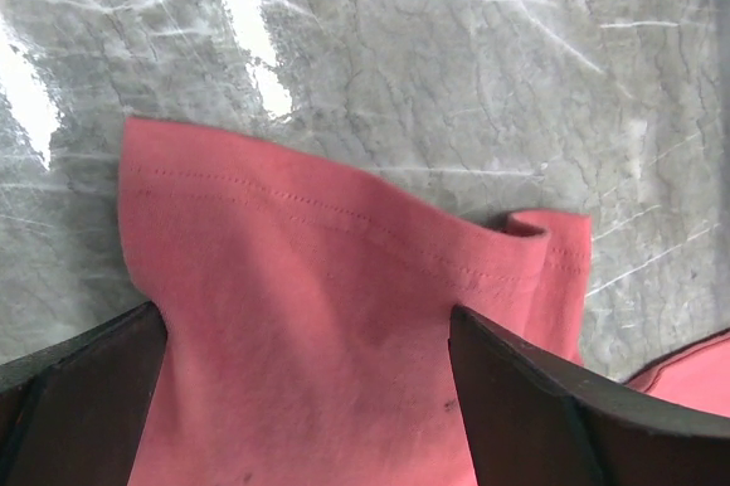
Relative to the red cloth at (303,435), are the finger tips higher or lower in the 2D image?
The finger tips are higher in the 2D image.
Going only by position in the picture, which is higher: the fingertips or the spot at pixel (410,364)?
The fingertips are higher in the picture.
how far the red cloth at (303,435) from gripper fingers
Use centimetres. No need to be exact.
The gap is 5 cm.
